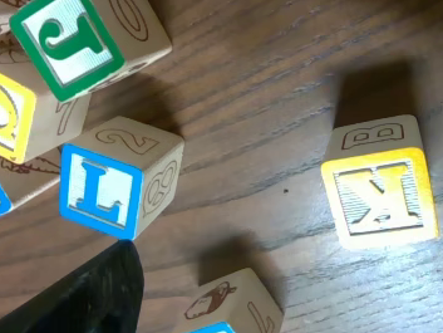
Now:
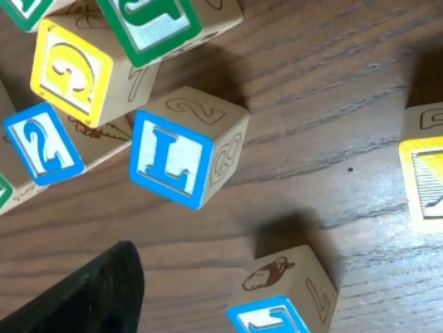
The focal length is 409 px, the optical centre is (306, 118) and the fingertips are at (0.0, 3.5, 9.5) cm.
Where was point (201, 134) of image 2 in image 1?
[130, 165]
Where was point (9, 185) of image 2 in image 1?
out of view
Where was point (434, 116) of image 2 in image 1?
[356, 136]
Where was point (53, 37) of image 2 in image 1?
out of view
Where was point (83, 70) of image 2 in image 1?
[5, 106]
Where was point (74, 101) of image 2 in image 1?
out of view
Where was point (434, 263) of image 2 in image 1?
[373, 276]
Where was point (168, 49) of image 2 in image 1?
[93, 82]
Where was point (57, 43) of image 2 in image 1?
out of view
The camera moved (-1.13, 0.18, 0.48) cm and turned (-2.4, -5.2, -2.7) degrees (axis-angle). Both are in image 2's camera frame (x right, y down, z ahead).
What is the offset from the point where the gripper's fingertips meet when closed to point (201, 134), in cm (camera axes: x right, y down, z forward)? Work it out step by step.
In image 1: (130, 165)
Lens distortion: small
With the camera's turn undone = (130, 165) rotated by (2.4, 5.2, 2.7) degrees = (171, 139)
Parallax in x = 171 − 201 = -30 px
Pixels from centre = 171 − 306 = -135 px
Depth = (focal length × move right − pixels from centre × move ahead) / parallax = (409 × (-1.13) − (-135) × 0.48) / (-30) = (-462.17 − (-64.8)) / (-30) = -397.37 / (-30) = 13.2 cm
Right of the camera = (x − centre x) × depth / focal length = (201 − 306) × 13.2 / 409 = -3.4 cm
Down from the camera = (y − centre y) × depth / focal length = (134 − 118) × 13.2 / 409 = 0.5 cm
Offset = (right, down, depth) − fingertips = (-3.4, 0.5, 13.2) − (0.0, 3.5, 9.5) = (-3.4, -3.0, 3.7) cm
Is that point where the fingertips would close? no
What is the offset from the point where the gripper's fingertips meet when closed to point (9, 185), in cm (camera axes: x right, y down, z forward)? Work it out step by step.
In image 1: out of view, so can't triangulate
Depth by eye ≈ 16.8 cm
Right of the camera ≈ -12.4 cm
Down from the camera ≈ 2.8 cm
Offset = (right, down, depth) − fingertips = (-12.4, 2.8, 16.8) − (0.0, 3.5, 9.5) = (-12.4, -0.7, 7.3) cm
Is that point where the fingertips would close? no
